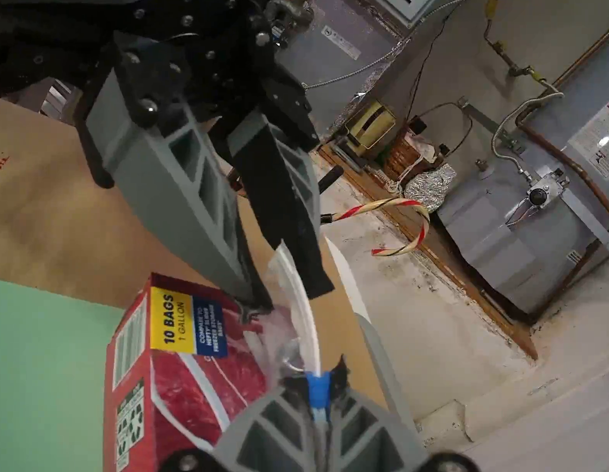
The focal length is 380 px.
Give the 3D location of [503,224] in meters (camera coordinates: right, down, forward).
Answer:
(0.687, -0.051, 1.255)

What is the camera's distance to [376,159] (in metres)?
1.56

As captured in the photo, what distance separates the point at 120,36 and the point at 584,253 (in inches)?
59.38

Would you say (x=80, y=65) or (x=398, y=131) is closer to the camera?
(x=80, y=65)

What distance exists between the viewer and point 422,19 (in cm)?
108.0

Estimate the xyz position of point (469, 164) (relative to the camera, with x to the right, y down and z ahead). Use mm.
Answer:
(685, -308, 1547)

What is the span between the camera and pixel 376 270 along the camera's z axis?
1.32m

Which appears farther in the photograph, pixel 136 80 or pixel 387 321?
pixel 387 321

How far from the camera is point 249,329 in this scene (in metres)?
0.16

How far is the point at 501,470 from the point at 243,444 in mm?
1427

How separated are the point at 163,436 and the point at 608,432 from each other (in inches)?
51.03

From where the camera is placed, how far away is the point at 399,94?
1636 millimetres

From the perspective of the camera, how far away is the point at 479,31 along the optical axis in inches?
61.89

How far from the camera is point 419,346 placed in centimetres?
139.0

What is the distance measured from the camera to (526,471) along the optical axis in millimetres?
1011

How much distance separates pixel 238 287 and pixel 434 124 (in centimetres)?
171.4

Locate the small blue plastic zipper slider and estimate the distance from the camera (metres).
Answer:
(320, 387), 0.107 metres
